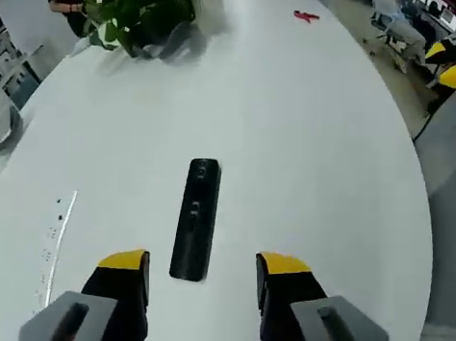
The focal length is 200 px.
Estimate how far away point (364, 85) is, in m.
0.301
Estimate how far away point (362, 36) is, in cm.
115.1
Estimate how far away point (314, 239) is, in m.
0.194
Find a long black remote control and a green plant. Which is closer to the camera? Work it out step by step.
Long black remote control: pixel (197, 214), depth ~ 22.8 cm
Green plant: pixel (135, 6), depth ~ 37.2 cm
Comparison: 22.8 < 37.2
Answer: long black remote control
